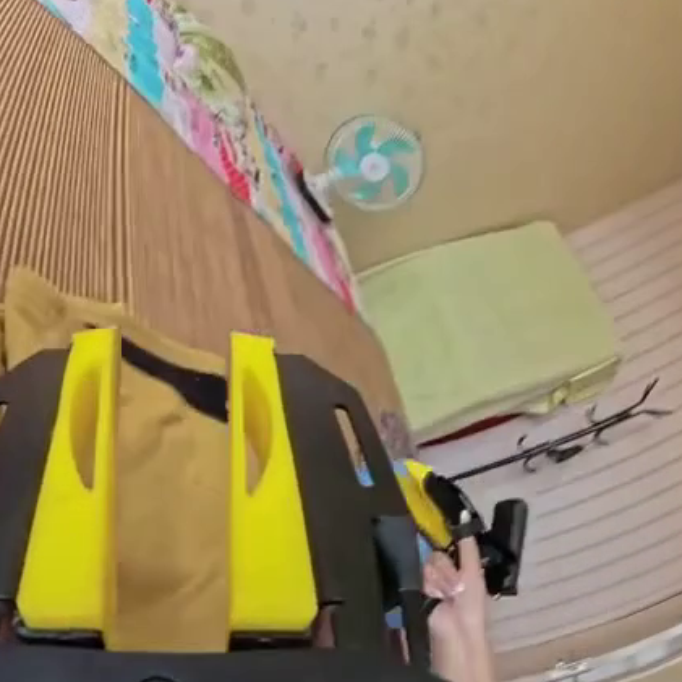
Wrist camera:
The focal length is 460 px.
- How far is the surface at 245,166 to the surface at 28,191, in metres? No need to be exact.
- 0.82m
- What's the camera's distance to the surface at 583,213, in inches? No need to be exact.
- 104in
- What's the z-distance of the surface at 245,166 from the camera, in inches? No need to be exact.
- 43in
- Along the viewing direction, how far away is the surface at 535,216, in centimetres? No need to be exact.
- 256cm
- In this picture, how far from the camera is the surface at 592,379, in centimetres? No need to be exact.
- 233cm
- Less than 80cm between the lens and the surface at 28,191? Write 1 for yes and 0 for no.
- 1
